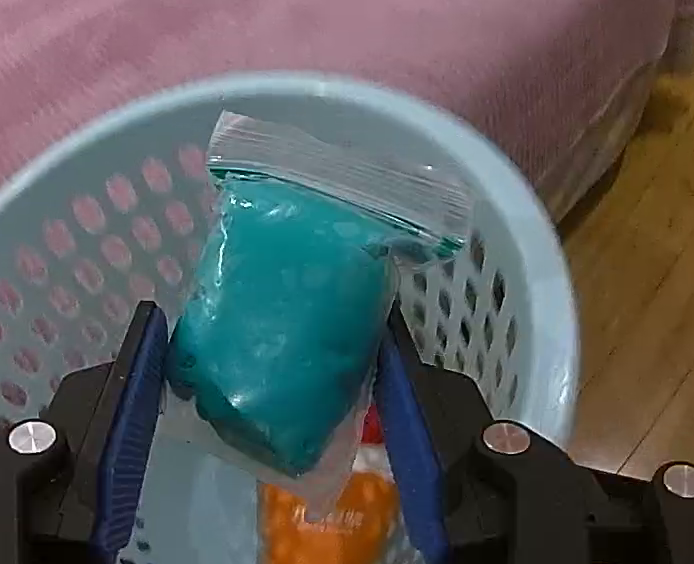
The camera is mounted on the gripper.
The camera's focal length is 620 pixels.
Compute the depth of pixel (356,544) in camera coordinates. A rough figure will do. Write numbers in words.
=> Thirty-five centimetres.
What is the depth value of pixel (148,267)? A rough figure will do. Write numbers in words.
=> Thirty-two centimetres.
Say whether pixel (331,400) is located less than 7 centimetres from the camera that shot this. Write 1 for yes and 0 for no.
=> 0
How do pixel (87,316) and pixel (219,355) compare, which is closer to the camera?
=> Pixel (219,355).
